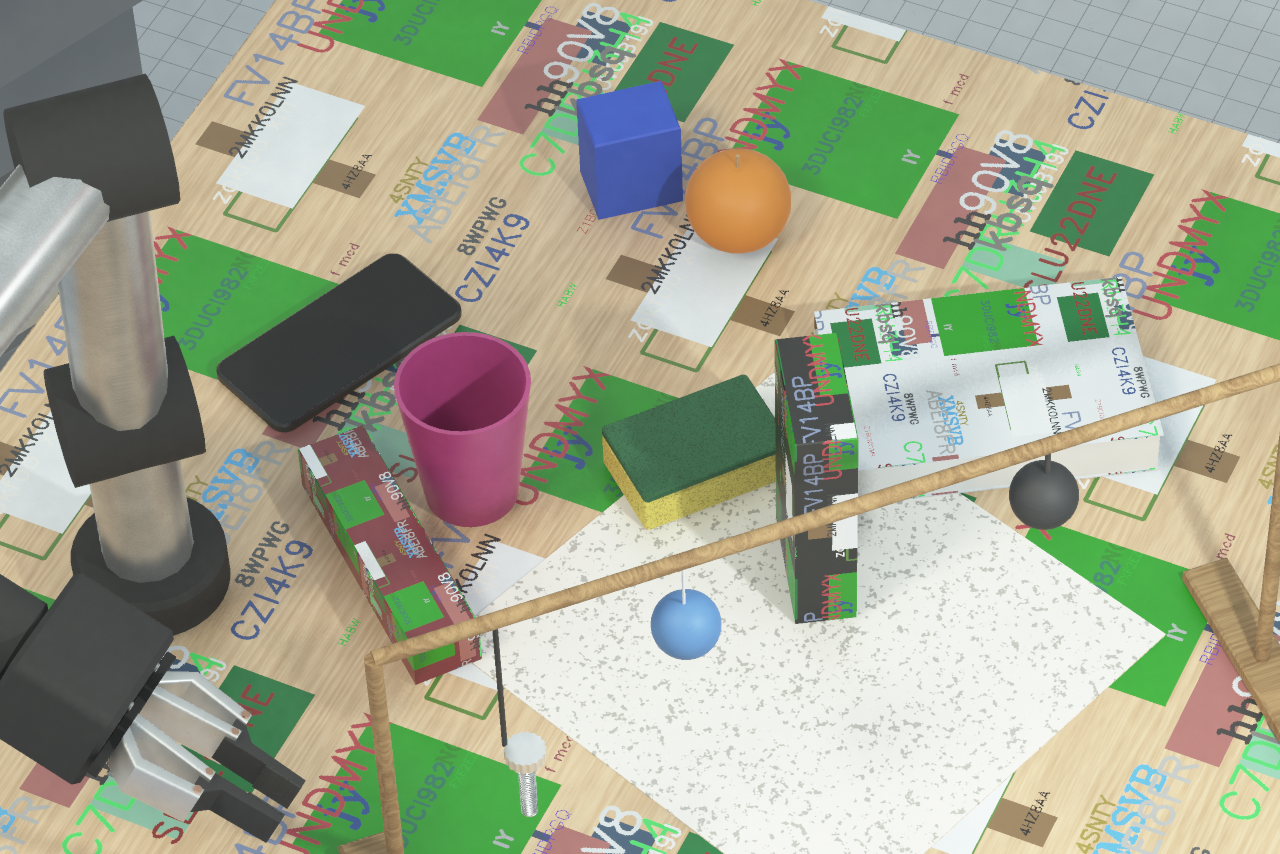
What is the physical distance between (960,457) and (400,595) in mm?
364

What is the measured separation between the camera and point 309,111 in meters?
3.187

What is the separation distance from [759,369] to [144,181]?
1.968 feet

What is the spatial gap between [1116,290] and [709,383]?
27.0cm

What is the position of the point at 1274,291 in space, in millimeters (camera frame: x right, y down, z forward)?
(416, -89, 3053)

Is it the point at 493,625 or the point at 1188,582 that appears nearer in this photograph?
the point at 493,625

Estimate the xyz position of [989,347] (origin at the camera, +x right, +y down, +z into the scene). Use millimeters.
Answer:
(224, -51, 2980)

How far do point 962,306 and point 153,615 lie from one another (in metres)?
0.560

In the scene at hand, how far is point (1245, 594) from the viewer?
2872 mm

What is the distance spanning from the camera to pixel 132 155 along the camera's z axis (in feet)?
8.315

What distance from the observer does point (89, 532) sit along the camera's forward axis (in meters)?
2.901

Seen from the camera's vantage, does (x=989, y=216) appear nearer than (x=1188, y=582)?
No

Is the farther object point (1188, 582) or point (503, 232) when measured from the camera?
point (503, 232)

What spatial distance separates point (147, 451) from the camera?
2.772 meters

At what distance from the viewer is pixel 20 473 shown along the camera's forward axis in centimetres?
298.1

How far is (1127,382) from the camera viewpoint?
9.704 ft

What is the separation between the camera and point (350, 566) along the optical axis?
9.560 feet

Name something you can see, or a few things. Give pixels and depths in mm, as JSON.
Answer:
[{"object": "box", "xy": [816, 474], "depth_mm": 2774}, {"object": "phone", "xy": [338, 342], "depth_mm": 3036}]
